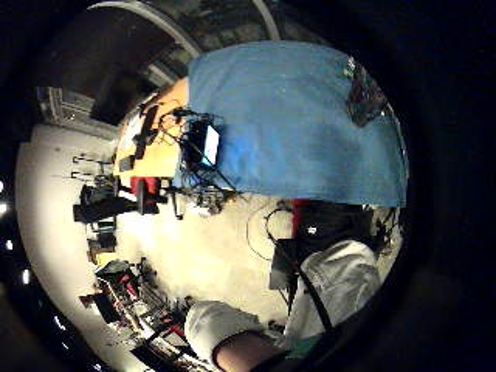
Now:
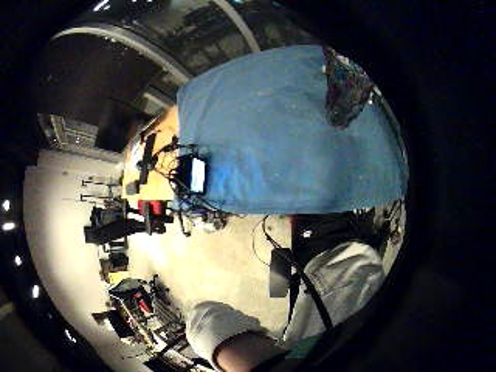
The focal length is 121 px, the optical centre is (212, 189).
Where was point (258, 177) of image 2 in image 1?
[278, 157]
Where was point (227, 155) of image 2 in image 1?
[245, 130]
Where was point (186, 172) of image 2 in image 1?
[201, 139]
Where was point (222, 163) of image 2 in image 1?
[238, 137]
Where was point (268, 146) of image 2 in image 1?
[291, 127]
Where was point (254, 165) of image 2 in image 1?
[275, 143]
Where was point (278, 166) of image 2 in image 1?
[300, 148]
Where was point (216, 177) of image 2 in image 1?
[230, 152]
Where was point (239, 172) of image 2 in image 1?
[259, 149]
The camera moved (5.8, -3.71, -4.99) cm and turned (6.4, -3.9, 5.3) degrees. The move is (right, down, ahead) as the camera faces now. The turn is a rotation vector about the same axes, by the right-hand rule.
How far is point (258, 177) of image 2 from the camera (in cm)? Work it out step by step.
In image 1: (278, 157)
Lens distortion: too large to triangulate
Depth by eye: about 34.7 cm
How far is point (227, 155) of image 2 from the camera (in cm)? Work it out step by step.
In image 1: (245, 130)
Lens distortion: too large to triangulate
Depth by eye: about 41.2 cm
